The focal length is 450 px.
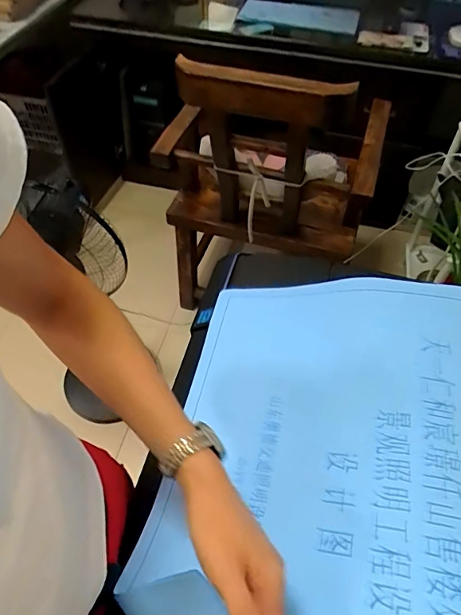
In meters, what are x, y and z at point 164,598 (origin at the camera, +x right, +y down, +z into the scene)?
(-0.055, 0.242, 0.375)

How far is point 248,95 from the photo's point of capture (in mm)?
989

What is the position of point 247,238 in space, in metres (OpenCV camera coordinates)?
(0.052, -0.217, 1.425)

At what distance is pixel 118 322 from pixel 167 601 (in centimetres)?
24.2

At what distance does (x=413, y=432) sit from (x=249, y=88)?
0.786 metres

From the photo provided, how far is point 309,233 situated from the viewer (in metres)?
1.420

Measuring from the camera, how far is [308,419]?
547 millimetres

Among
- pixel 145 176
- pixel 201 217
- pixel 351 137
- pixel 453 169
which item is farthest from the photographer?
pixel 145 176

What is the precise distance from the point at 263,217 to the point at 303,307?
82.0 centimetres

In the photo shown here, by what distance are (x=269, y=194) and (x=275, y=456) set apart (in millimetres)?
925

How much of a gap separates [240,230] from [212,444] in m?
1.086

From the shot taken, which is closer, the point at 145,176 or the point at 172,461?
the point at 172,461

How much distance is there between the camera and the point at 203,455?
0.374m

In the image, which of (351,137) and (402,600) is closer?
(402,600)

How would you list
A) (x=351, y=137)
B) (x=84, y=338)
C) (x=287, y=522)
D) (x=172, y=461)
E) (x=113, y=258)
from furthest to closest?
(x=351, y=137)
(x=113, y=258)
(x=287, y=522)
(x=84, y=338)
(x=172, y=461)

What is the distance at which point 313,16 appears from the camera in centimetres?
163.7

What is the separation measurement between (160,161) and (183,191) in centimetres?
32.0

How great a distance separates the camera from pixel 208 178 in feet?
5.211

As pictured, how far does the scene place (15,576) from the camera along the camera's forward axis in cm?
29.9

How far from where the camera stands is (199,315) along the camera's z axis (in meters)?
0.738

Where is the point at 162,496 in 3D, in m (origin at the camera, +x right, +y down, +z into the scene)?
(-0.076, 0.211, 0.504)

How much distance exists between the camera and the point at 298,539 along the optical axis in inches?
18.26
